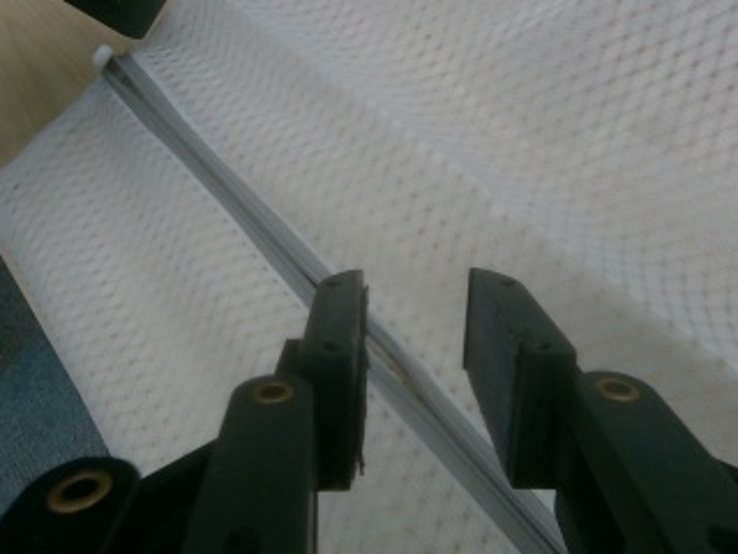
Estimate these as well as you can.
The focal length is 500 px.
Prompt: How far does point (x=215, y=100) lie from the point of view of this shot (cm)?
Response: 22.0

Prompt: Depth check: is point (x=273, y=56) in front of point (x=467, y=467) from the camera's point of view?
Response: no

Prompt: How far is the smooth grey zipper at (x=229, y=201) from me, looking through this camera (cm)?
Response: 20.0

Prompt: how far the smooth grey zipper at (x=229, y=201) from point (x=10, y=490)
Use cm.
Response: 16.4

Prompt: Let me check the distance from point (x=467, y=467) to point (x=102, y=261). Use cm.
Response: 16.0

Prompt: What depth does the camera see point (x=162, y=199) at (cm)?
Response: 20.7

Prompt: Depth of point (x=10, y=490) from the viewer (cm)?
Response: 22.2

